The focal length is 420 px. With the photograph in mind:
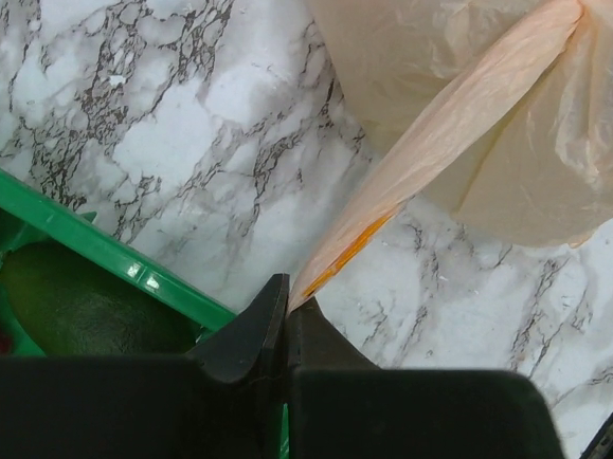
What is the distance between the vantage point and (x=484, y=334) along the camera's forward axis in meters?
0.28

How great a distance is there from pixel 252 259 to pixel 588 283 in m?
0.23

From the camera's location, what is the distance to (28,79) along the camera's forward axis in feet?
0.72

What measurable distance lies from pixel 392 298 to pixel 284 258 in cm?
7.4

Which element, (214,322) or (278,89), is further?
(278,89)

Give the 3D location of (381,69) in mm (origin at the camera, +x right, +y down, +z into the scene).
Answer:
(35, -74, 194)

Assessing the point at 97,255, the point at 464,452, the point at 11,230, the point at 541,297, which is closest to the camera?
the point at 464,452

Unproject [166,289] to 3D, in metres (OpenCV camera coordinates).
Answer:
(-0.060, 0.026, 0.178)

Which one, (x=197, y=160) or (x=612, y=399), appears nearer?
(x=197, y=160)

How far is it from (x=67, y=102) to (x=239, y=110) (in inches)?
3.63

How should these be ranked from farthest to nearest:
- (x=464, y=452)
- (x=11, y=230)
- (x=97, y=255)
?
1. (x=11, y=230)
2. (x=97, y=255)
3. (x=464, y=452)

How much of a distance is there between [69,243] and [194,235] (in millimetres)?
78

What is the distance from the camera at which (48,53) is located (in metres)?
0.22

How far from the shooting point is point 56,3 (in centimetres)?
21.7

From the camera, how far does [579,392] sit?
292mm

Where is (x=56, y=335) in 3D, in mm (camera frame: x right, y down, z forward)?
(-109, 46, 177)

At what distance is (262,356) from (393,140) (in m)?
0.17

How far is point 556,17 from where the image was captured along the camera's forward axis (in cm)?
13.3

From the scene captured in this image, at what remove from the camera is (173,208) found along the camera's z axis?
236 mm

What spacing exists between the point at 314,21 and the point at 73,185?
0.16 m

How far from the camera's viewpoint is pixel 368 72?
20.3 centimetres

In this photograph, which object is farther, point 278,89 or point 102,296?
point 278,89

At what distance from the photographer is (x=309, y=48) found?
240 mm
